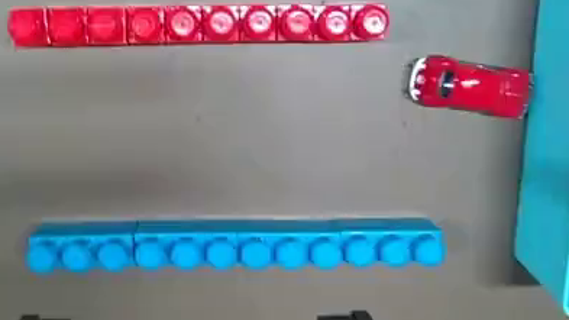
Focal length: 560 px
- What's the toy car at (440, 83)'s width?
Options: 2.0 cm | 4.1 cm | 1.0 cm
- 4.1 cm
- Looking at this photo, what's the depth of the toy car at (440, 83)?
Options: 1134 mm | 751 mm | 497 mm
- 497 mm
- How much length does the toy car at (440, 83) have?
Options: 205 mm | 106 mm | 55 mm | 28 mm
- 106 mm
